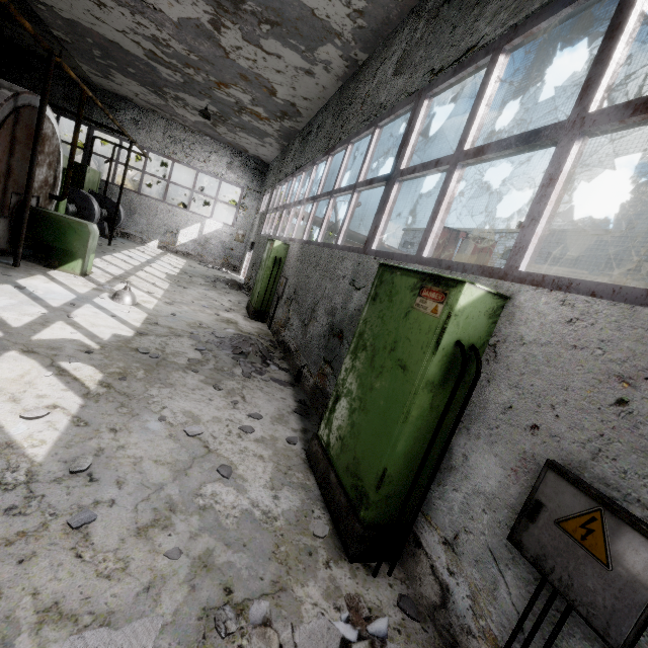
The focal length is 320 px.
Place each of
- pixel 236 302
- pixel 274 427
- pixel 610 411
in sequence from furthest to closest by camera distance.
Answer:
pixel 236 302 → pixel 274 427 → pixel 610 411

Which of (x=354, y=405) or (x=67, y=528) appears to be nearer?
(x=67, y=528)

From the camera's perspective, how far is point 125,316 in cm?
652

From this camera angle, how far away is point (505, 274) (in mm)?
2650

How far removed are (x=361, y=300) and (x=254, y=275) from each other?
10420 millimetres

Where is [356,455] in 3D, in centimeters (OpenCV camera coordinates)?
(31, 123, 304)

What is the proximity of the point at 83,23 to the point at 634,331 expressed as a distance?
51.8 ft

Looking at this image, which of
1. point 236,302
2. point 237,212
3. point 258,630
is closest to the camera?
point 258,630

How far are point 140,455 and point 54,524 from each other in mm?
885

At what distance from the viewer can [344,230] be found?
6227 mm

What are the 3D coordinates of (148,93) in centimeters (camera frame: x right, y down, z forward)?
(-794, -1041, 1465)

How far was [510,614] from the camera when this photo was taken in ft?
6.50

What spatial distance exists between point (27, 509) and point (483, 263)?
1640cm

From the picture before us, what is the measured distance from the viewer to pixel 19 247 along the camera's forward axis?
7145 mm

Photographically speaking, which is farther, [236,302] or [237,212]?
[237,212]

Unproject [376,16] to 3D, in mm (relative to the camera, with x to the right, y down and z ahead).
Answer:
(978, -5765, 6078)

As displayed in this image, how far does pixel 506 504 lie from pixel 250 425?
2953mm

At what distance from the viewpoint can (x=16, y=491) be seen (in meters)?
2.36

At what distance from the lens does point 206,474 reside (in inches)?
123

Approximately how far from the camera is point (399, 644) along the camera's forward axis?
2.22 m

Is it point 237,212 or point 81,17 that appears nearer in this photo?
point 81,17

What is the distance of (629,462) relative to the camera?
166 centimetres

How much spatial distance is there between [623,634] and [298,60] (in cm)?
1080
